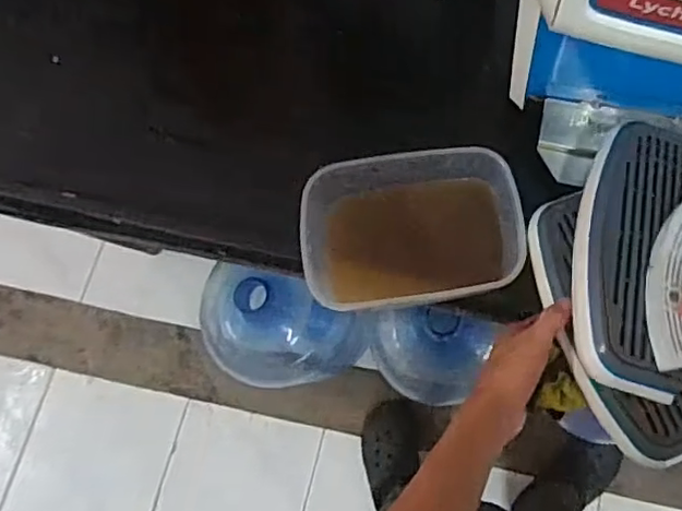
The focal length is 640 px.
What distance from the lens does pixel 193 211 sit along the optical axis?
0.95 metres

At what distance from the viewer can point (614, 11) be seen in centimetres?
29.6

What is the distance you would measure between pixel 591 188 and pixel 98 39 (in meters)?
0.63

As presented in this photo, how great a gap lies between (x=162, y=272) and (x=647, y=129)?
4.011ft

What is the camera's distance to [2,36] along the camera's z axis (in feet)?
2.66

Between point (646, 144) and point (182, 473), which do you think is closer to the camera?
point (646, 144)

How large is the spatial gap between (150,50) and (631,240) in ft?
2.15

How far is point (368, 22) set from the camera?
98.0cm

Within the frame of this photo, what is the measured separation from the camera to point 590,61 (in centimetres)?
62.5

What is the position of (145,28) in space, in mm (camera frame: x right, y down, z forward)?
(-242, -296, 858)

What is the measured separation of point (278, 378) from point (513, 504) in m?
0.57

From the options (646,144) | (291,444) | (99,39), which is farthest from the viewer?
(291,444)

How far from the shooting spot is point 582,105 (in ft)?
2.13

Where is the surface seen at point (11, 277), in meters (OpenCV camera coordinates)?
(-0.710, 0.029, 1.654)

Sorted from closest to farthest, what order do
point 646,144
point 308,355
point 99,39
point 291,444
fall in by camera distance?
point 646,144 < point 99,39 < point 308,355 < point 291,444

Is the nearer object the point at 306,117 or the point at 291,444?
the point at 306,117

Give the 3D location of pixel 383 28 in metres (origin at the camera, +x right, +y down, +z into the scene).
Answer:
(0.069, -0.362, 0.983)

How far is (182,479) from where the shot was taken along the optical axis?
1.53 meters

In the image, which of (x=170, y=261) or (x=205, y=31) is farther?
(x=170, y=261)

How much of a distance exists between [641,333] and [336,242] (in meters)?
0.31

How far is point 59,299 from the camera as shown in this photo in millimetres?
1637

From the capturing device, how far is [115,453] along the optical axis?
157.9 centimetres

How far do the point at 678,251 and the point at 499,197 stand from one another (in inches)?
7.50
